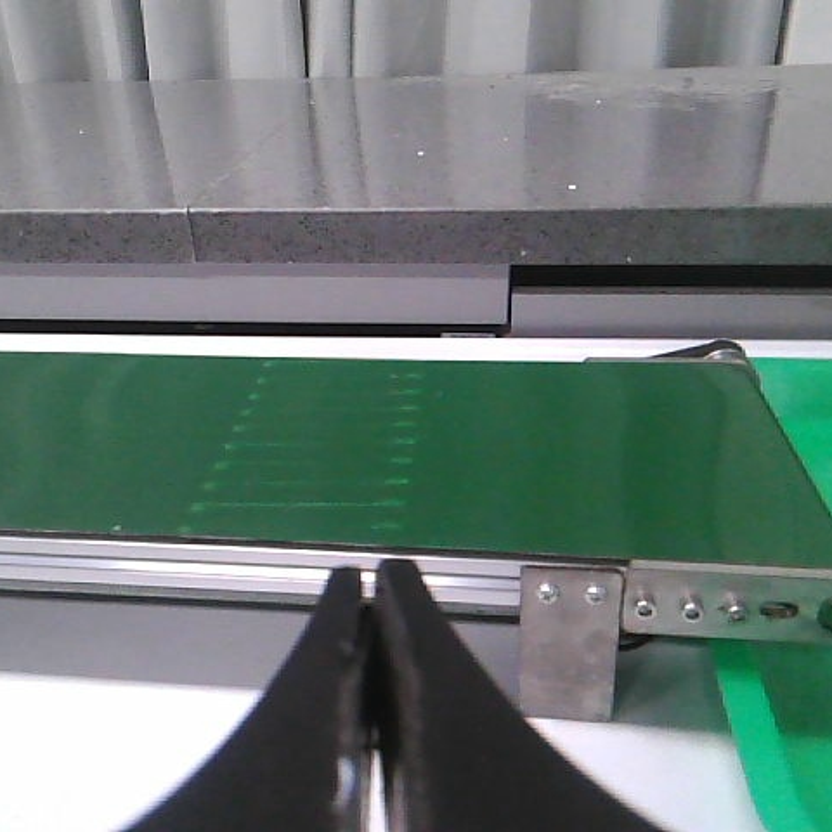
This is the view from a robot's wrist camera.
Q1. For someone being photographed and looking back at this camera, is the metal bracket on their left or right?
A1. left

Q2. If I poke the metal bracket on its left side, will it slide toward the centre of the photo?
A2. no

